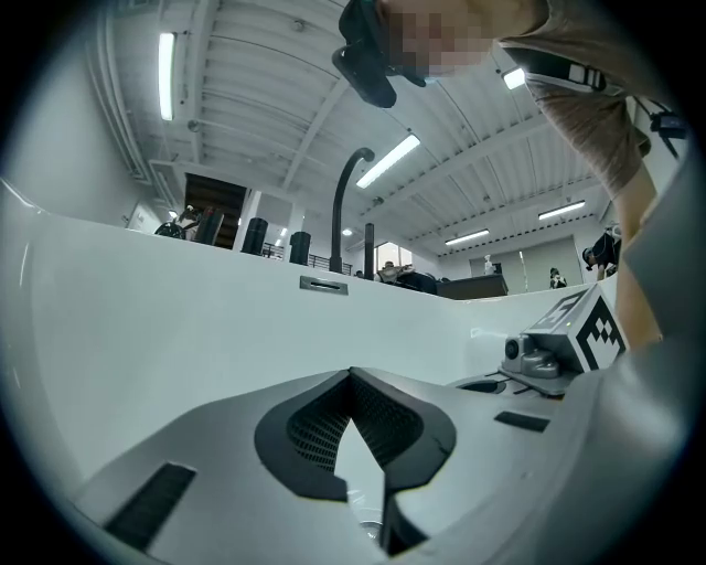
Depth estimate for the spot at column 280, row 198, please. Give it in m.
about 2.901m

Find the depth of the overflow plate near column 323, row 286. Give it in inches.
about 13.9in

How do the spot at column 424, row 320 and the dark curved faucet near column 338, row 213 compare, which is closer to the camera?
the dark curved faucet near column 338, row 213

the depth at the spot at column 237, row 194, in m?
about 2.786m

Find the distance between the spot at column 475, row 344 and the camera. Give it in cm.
about 67.3cm

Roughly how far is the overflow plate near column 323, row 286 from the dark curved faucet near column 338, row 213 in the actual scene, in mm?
about 221mm

